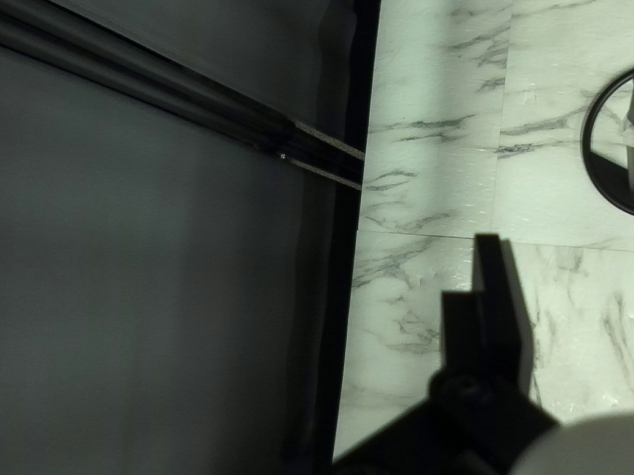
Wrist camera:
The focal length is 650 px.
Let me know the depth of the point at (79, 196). about 585 millimeters
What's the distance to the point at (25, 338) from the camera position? about 545 millimeters
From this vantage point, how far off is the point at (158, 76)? about 630 millimeters
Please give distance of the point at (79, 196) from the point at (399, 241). about 330 millimeters
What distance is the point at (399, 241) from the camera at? about 751 millimeters
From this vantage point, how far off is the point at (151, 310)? about 660 millimeters
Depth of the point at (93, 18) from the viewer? about 578 millimeters
